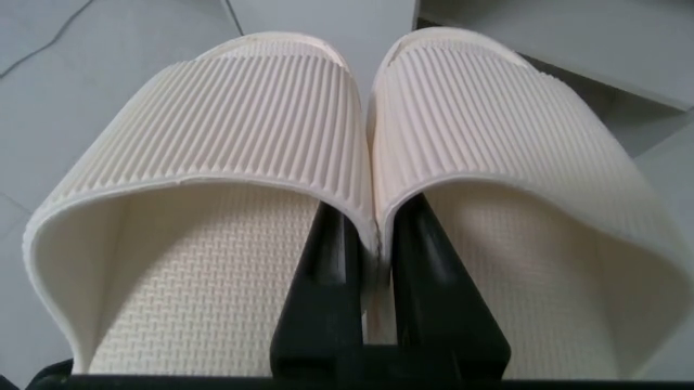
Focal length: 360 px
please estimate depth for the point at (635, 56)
0.375 meters

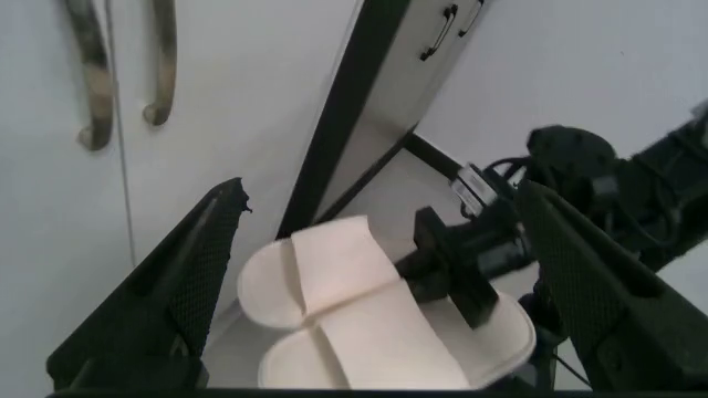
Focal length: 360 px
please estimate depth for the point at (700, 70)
0.893 meters

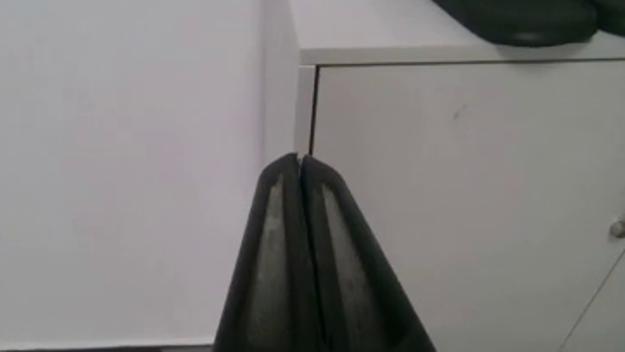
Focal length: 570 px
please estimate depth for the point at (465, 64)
0.309 meters

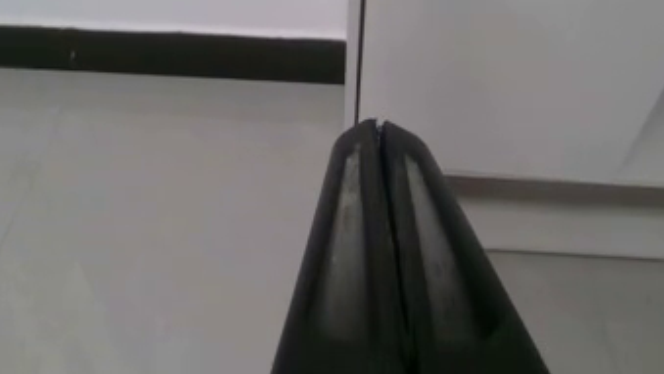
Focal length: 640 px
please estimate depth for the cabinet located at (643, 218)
0.709 meters

